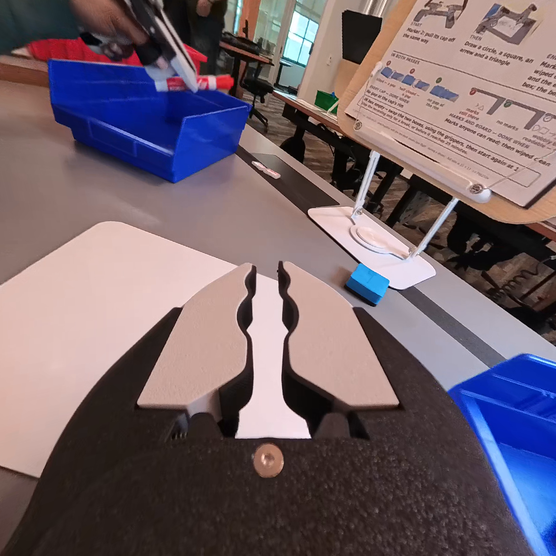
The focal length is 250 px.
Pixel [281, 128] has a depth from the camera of 435.4 cm.
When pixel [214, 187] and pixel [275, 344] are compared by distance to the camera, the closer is pixel [275, 344].
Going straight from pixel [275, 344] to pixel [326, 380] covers 18.5 cm.
